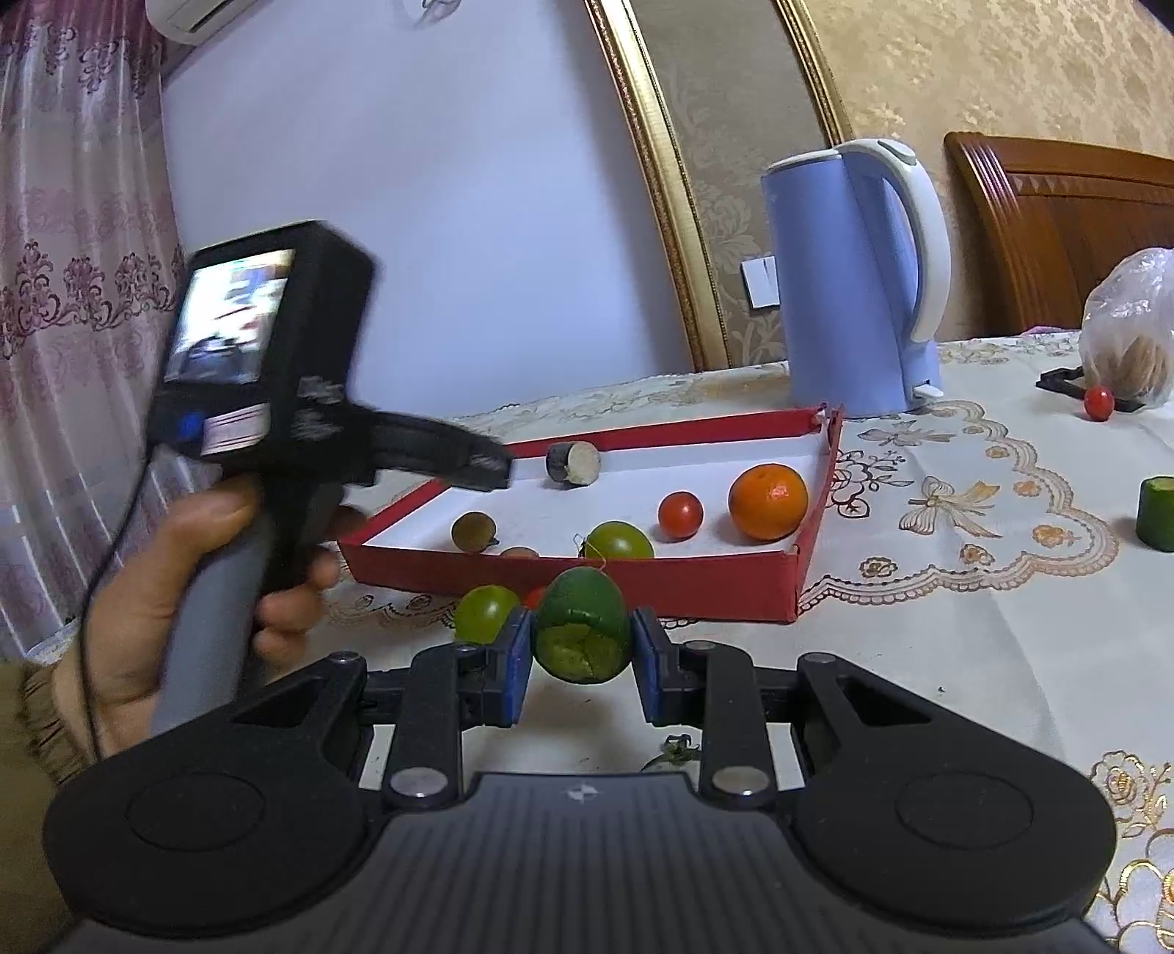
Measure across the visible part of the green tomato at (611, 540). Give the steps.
True span ≈ 3.3 cm
Edges: (582, 540), (649, 540)
Apparent span = 649 − 582 = 67 px
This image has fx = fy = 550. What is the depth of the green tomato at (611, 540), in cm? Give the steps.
Distance from the camera = focal length × true span ÷ apparent span = 550 × 3.3 ÷ 67 = 27.1 cm
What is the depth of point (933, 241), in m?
0.310
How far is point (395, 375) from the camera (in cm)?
119.9
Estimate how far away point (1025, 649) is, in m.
0.148
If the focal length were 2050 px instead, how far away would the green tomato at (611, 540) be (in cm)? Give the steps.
Distance from the camera = focal length × true span ÷ apparent span = 2050 × 3.3 ÷ 67 = 101.0 cm
